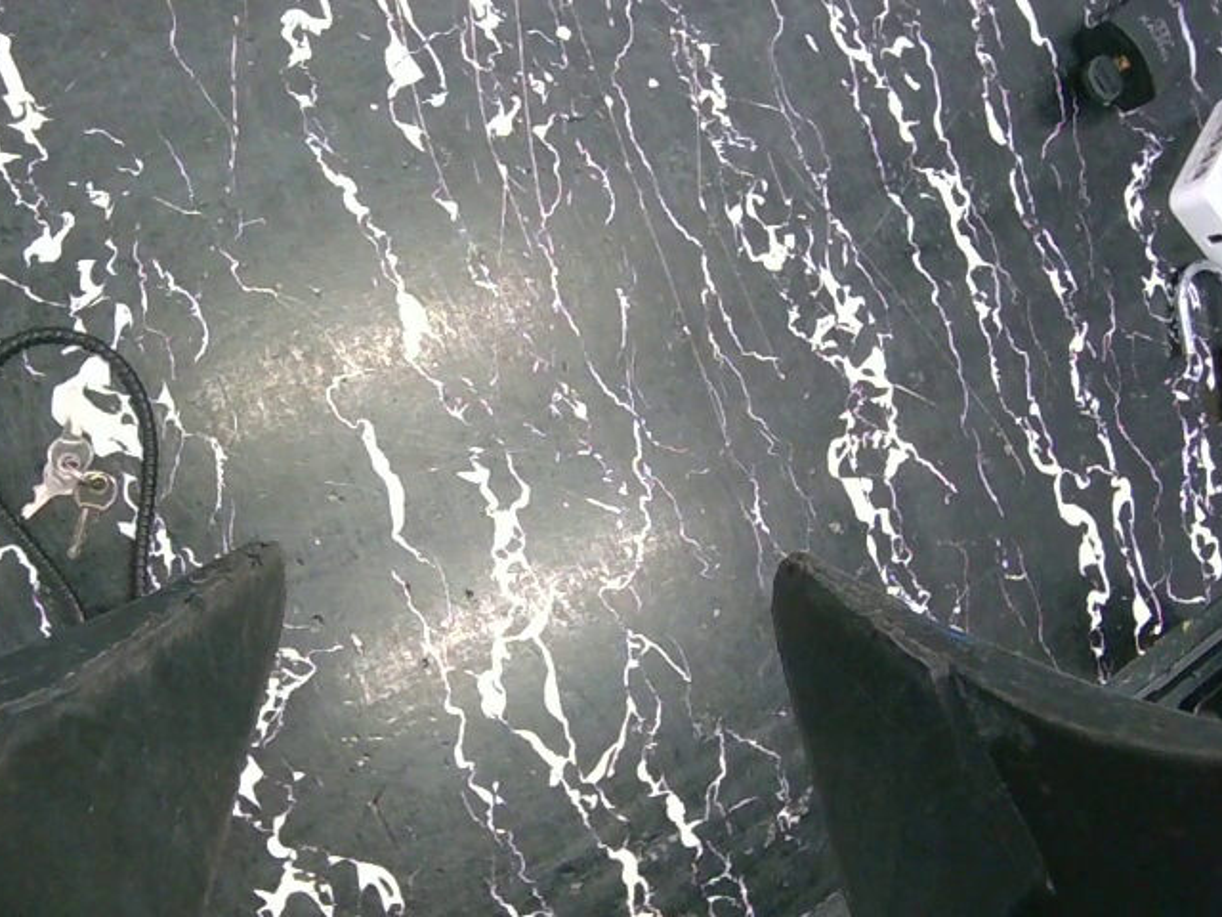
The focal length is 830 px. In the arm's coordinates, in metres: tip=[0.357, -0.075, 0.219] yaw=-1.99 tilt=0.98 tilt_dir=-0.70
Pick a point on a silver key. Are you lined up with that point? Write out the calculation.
Silver key: at (96, 488)
Spot straight below the gripper: (341, 531)
Gap right in the image ≈ -0.089 m
Gap up in the image ≈ 0.016 m
Image right, in the arm's axes = (cos(yaw), sin(yaw)) = (cos(-1.99), sin(-1.99)) = (-0.407, -0.913)
Image up, in the arm's axes = (-sin(yaw), cos(yaw)) = (0.913, -0.407)
Move = gap right * image right + gap up * image up = -0.089 * (-0.407, -0.913) + 0.016 * (0.913, -0.407) = (0.051, 0.075) m
New position = tip + move = (0.357, -0.075) + (0.051, 0.075) = (0.408, 0.000) m
Distance to move = sqrt(0.051^2 + 0.075^2) = 0.091 m
Lined up (within 0.02 m)? 0.091 >= 0.02, so no
